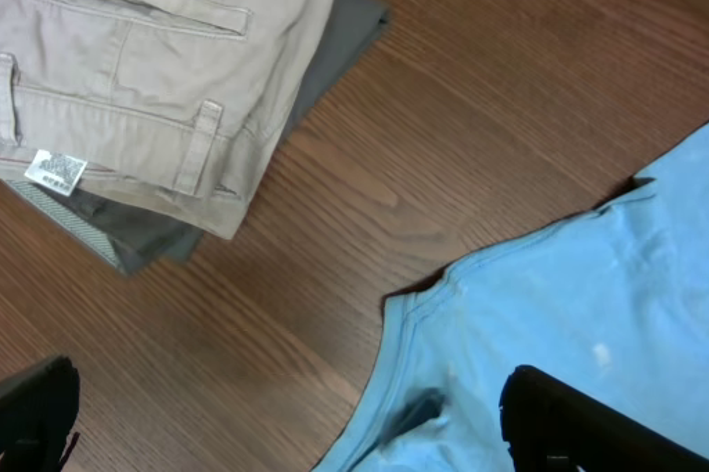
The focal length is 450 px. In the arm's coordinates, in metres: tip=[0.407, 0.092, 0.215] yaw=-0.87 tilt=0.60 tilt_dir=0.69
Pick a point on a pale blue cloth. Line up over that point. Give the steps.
Pale blue cloth: pixel (594, 301)
Spot straight below the gripper: (291, 317)
Error right in the picture: about 0.209 m
Error up in the picture: about 0.012 m
Picture right, in the arm's axes = (cos(yaw), sin(yaw)) = (cos(-0.87), sin(-0.87)) = (0.645, -0.764)
Picture up, in the arm's axes = (-sin(yaw), cos(yaw)) = (0.764, 0.645)
Move = error right * picture right + error up * picture up = 0.209 * (0.645, -0.764) + 0.012 * (0.764, 0.645) = (0.144, -0.152) m
Target = tip + move = (0.407, 0.092) + (0.144, -0.152) = (0.551, -0.060) m
Length of the move = sqrt(0.144^2 + (-0.152)^2) = 0.209 m
Already lined up (within 0.02 m)? 0.209 >= 0.02, so no
